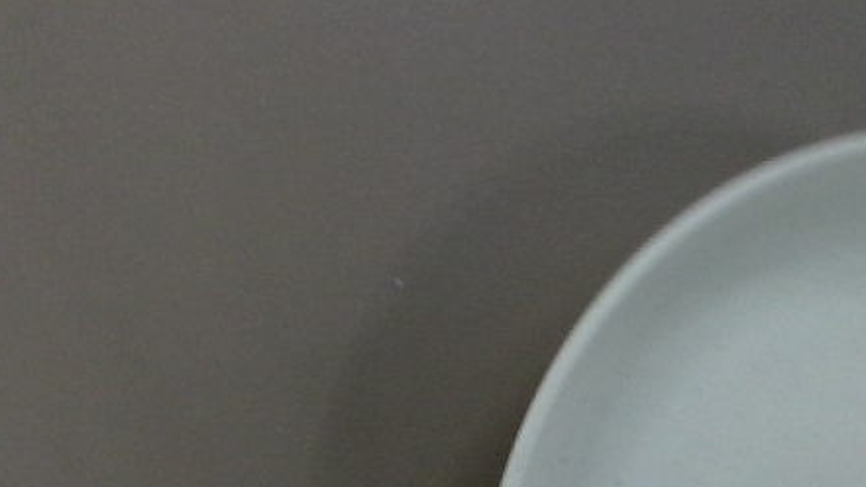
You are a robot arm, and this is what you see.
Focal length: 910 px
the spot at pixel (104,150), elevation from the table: 0 centimetres.
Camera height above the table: 18 centimetres.
